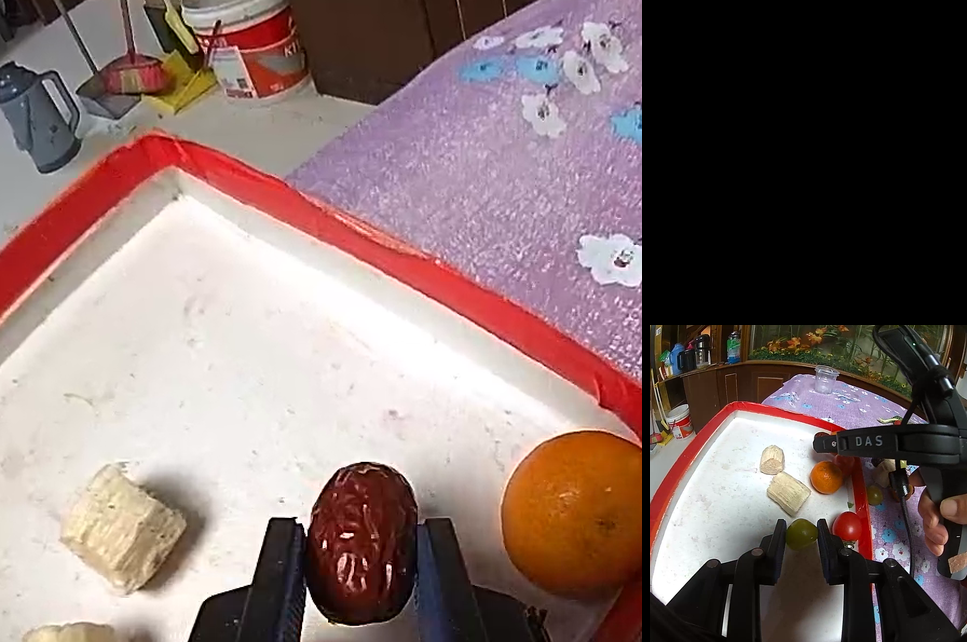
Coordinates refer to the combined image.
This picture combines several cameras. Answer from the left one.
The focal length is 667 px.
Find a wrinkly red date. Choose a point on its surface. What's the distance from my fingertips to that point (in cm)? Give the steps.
Where the fingertips would meet: at (360, 551), depth ≈ 12.9 cm
Wrinkly red date: at (360, 542), depth ≈ 11.2 cm
Ahead = object depth - fingertip depth = 11.2 - 12.9 = -1.7 cm
Right of the fingertips ≈ 0.0 cm
Down from the fingertips ≈ -0.7 cm
Straight-line distance = √(ahead² + right² + down²) = √((-1.7)² + 0.0² + (-0.7)²) = 1.8 cm
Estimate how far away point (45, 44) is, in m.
2.666
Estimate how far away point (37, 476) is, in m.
0.182
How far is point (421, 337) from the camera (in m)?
0.180
